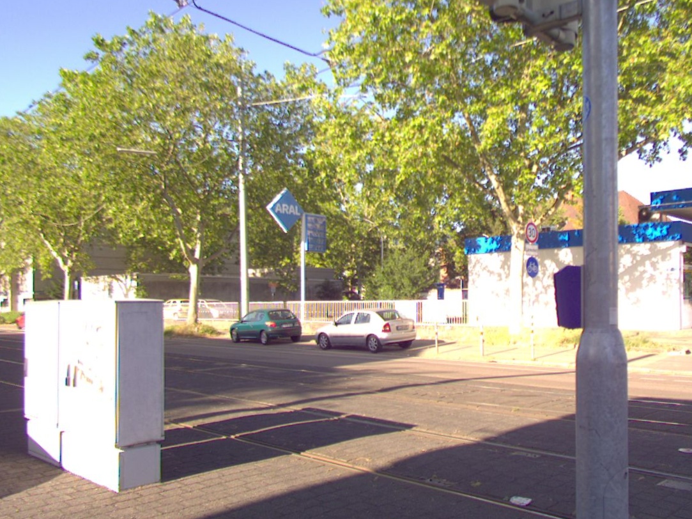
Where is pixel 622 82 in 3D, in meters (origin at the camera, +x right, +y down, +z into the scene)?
(0.82, -0.52, 1.83)

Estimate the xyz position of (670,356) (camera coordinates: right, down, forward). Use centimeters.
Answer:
(877, 253, 1617)

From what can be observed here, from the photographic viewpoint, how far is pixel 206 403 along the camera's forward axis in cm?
927

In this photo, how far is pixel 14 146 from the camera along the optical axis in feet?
153

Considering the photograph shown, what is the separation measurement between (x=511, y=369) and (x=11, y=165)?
40.2 metres

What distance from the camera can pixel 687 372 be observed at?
13.5m

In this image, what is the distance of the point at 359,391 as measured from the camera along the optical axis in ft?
33.1

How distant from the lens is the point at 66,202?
40.0m

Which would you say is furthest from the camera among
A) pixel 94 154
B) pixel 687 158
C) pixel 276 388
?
pixel 94 154

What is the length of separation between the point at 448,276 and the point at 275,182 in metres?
41.6

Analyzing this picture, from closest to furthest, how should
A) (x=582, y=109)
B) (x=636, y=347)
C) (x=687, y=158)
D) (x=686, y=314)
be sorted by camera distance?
1. (x=582, y=109)
2. (x=636, y=347)
3. (x=687, y=158)
4. (x=686, y=314)

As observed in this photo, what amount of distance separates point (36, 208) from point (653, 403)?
4096cm

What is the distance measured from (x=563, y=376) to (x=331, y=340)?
1121 cm

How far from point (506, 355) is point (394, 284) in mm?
15154

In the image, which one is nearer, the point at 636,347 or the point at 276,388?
the point at 276,388

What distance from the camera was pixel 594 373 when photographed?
13619 mm

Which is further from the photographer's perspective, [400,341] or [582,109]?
[400,341]

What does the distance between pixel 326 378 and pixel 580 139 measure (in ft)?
34.9

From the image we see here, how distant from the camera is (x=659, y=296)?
21.8m

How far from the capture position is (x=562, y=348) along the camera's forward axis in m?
18.8

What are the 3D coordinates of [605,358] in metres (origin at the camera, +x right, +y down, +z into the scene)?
(7.10, 2.61, 16.55)

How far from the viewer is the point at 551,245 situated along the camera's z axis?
82.7ft

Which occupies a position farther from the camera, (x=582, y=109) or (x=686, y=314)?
(x=686, y=314)
